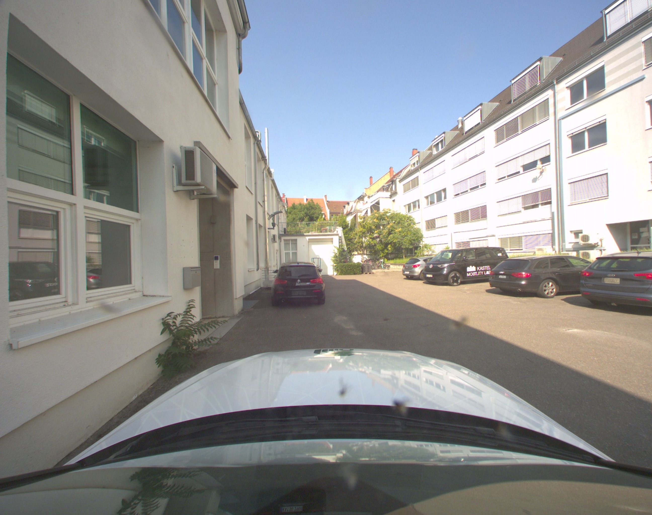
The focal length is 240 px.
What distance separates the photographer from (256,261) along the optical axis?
12.4 meters

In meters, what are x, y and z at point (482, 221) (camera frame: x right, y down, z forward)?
(14.06, -3.17, 22.62)

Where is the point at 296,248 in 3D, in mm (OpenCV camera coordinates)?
(-3352, -751, 24094)

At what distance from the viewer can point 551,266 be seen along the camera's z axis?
27.4ft

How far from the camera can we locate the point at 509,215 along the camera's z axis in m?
19.9

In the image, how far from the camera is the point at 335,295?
9.89 meters

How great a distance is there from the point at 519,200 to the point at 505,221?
1957 millimetres

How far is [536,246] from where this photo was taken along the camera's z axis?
57.1 ft

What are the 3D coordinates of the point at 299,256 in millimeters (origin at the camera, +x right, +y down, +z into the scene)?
(-2944, 84, 23512)

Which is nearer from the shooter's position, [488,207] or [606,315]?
[606,315]

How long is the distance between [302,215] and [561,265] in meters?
46.6

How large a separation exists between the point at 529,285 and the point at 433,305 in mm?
3643

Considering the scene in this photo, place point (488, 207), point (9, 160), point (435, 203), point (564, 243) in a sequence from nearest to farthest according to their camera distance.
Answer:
point (9, 160), point (564, 243), point (488, 207), point (435, 203)

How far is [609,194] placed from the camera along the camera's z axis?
13784mm

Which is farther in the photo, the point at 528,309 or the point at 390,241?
the point at 390,241

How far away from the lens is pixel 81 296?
7.89ft

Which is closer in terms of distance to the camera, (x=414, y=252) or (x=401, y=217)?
(x=401, y=217)

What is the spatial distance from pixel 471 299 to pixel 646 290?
3.66 metres

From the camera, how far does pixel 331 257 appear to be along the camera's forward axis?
24.5m

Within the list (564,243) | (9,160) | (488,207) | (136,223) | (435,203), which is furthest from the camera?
(435,203)

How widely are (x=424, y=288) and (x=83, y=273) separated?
11.4 metres

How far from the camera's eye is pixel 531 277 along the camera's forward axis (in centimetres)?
820

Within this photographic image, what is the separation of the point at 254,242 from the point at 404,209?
29092 millimetres
